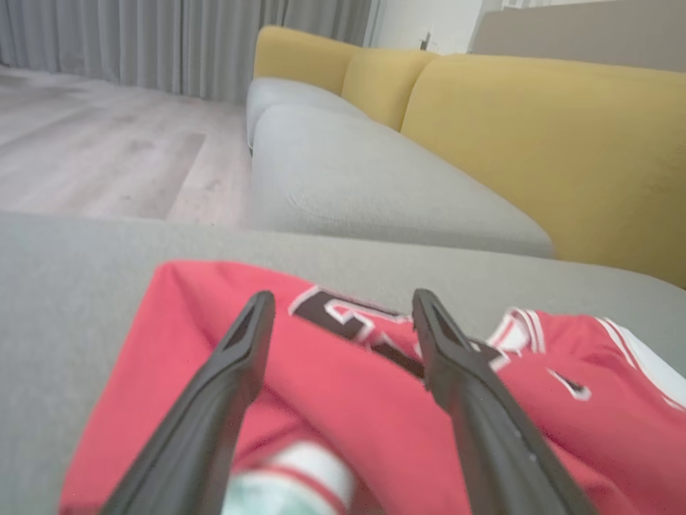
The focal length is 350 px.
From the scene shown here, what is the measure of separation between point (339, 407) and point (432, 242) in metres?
0.497

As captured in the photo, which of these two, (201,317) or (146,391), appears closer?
(146,391)

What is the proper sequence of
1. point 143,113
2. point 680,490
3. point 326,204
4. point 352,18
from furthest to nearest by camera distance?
point 352,18 → point 143,113 → point 326,204 → point 680,490

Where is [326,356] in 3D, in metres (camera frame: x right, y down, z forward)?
(-0.007, 0.043, 0.149)

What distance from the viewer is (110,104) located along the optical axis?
7.462 feet

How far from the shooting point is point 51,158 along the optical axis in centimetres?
132.6

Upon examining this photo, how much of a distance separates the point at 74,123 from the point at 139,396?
219.4cm

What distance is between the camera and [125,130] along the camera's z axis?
6.055ft

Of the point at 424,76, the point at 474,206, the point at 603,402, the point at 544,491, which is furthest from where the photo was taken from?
the point at 424,76

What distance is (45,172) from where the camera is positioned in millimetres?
1207

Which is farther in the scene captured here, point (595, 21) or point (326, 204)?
point (595, 21)

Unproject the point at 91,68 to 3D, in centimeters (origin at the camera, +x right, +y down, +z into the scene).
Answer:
(-210.9, -159.3, 291.9)

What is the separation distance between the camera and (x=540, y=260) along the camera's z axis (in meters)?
0.449

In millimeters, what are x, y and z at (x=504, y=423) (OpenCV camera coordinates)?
(31, 31, 64)

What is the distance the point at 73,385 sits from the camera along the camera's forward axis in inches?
6.17

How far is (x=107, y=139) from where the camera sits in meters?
1.659

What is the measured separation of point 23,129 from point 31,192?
761 millimetres

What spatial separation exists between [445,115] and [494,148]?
34.9 centimetres

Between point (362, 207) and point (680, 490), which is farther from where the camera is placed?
point (362, 207)

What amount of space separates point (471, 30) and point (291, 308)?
1958mm

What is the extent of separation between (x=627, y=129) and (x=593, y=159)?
0.238 feet

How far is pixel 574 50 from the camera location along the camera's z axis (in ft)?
3.659

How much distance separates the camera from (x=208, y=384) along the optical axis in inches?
2.82
